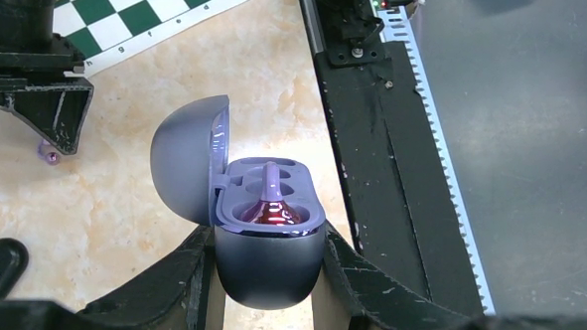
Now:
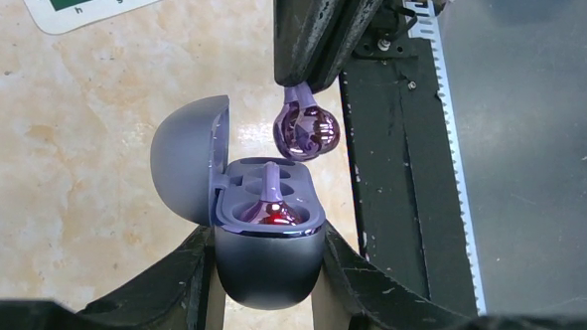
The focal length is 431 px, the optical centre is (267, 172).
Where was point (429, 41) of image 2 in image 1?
[403, 42]
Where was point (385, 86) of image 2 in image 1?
[364, 89]
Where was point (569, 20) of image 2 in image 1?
[549, 1]
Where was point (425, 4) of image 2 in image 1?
[397, 10]
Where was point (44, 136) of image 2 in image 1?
[68, 168]
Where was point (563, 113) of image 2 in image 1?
[552, 90]
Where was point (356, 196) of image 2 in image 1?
[344, 191]
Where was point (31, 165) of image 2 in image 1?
[60, 192]
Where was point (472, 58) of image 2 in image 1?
[448, 51]
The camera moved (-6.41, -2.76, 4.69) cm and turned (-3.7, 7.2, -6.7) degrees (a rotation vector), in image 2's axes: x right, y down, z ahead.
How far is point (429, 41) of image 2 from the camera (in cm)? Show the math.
Match in image 1: (403, 42)
Lens distortion: small
Without the rotation = (403, 42) rotated by (3.7, -7.2, 6.7) degrees = (363, 30)
Shift in x = 363 - 429 = -66 px
Pixels from centre = 363 - 267 = 96 px
Depth = (focal length × move right - pixels from centre × move ahead) / shift = (431 × (-6.41) - 96 × 4.69) / (-66) = (-2762.71 - 450.24) / (-66) = -3212.95 / (-66) = 48.7 cm
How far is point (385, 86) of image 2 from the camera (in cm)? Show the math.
Match in image 1: (364, 89)
Lens distortion: small
Without the rotation = (364, 89) rotated by (3.7, -7.2, 6.7) degrees = (320, 71)
Shift in x = 320 - 385 = -65 px
Pixels from centre = 320 - 267 = 53 px
Depth = (focal length × move right - pixels from centre × move ahead) / shift = (431 × (-6.41) - 53 × 4.69) / (-65) = (-2762.71 - 248.57) / (-65) = -3011.28 / (-65) = 46.3 cm
